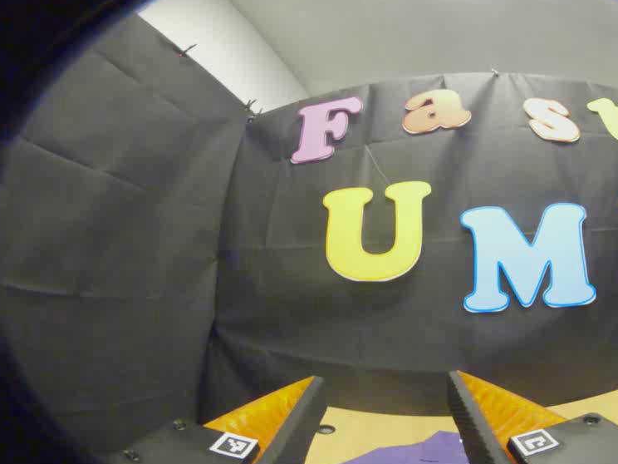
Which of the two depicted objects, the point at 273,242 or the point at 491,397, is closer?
the point at 491,397

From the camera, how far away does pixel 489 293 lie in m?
0.564

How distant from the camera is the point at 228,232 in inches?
47.90

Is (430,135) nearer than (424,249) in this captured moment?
No

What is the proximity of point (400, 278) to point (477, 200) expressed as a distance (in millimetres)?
359

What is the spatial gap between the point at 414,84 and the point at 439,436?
152.1cm

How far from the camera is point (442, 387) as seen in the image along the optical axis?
1.804 ft

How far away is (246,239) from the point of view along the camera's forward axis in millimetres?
1126

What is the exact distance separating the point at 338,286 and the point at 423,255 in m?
0.288

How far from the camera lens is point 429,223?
736 millimetres

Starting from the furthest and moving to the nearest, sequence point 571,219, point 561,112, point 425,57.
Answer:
point 425,57 > point 561,112 > point 571,219

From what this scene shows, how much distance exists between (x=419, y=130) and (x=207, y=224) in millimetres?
1012

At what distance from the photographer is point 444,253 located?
0.677 m

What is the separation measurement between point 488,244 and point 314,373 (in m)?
0.720

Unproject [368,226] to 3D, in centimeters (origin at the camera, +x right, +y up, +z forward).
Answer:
(19.2, 2.1, 85.0)

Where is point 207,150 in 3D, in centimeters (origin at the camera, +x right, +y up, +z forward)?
(-54.4, 46.9, 123.8)

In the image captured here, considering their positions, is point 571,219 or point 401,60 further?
point 401,60

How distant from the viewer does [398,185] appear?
0.842 meters

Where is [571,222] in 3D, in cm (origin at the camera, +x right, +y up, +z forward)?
(72.5, 5.7, 47.5)

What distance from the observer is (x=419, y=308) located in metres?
0.662

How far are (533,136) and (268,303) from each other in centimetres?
118.8

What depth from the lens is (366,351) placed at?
70.1 cm

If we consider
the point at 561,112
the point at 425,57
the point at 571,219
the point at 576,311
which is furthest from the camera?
the point at 425,57
